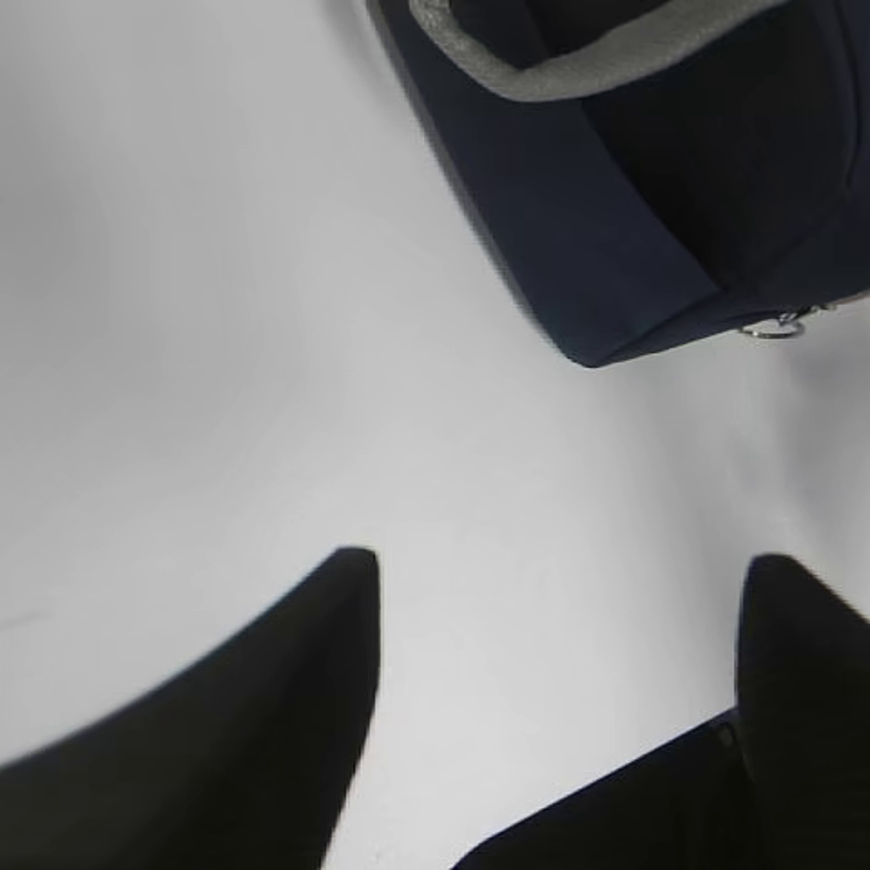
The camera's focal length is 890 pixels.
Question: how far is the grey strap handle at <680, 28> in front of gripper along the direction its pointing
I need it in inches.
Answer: About 5.8 in along the axis.

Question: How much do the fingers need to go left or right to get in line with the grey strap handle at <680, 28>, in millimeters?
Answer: Maybe 29 mm right.

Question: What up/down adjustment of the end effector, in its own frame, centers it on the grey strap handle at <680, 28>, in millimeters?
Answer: You'd move 81 mm up.

